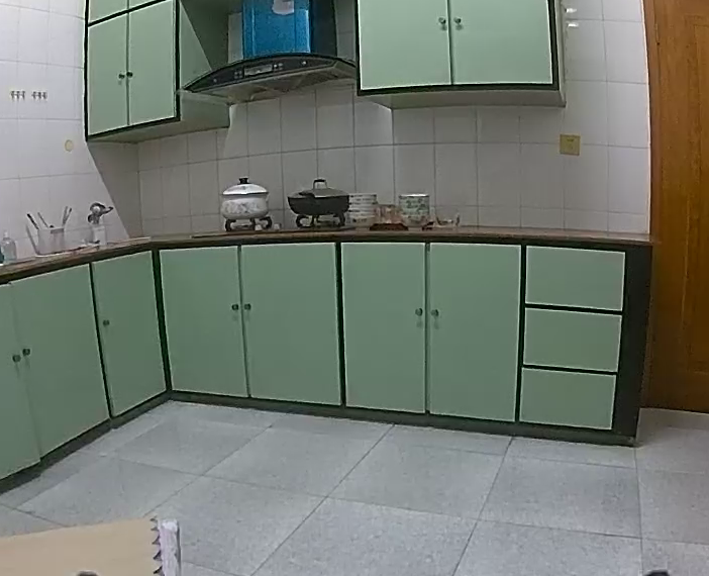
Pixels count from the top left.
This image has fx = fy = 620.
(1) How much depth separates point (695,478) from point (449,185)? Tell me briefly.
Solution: About 0.93 m.
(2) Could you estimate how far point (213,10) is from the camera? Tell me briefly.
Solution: 2.95 m from the camera.
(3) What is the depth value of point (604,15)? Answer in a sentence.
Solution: The camera is 2.45 m from point (604,15).
